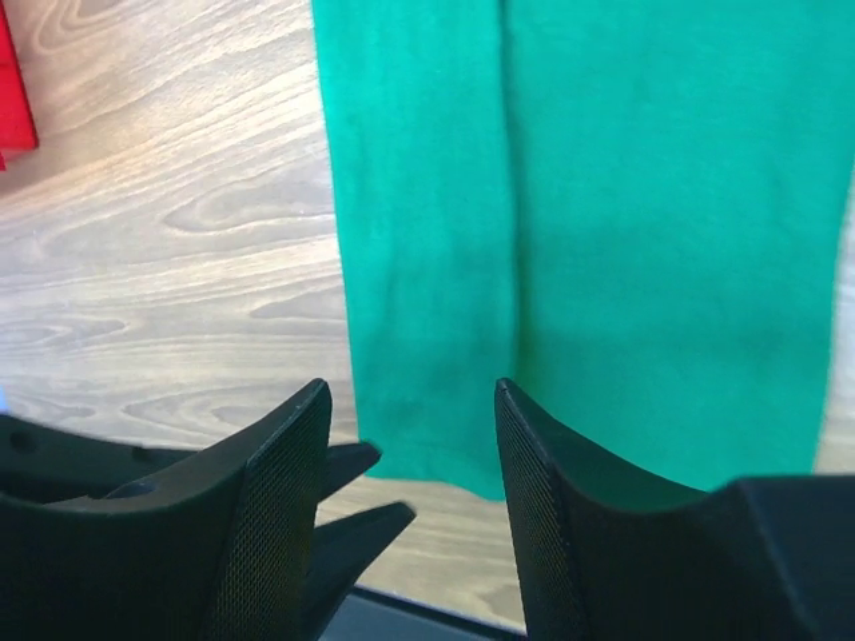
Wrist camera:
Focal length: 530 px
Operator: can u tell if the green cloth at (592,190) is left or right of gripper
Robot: right
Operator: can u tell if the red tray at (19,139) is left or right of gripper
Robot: left
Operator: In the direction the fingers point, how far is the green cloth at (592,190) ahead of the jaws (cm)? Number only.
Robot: 9.2
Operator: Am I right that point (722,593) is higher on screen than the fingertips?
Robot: no
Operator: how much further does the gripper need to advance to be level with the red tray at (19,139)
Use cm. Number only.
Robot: 28.5
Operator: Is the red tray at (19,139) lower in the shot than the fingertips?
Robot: no
